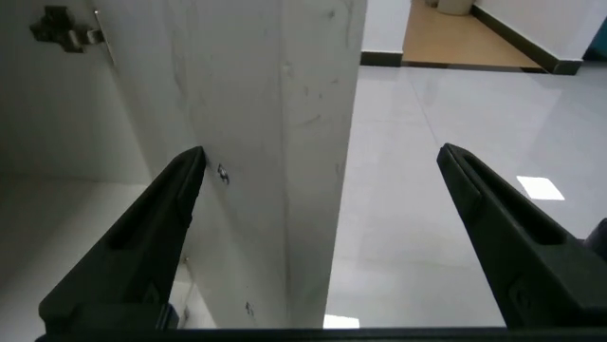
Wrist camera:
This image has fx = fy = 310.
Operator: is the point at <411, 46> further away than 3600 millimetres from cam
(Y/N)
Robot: N.
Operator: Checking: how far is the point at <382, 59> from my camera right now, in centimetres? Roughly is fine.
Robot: 158 centimetres.
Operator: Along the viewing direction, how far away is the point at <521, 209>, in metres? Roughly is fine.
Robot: 0.09 metres.
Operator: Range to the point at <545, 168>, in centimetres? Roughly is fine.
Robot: 102 centimetres.
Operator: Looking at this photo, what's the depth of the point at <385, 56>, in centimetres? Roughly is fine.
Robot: 157 centimetres.
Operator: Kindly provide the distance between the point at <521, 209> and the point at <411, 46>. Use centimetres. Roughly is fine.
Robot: 187 centimetres.
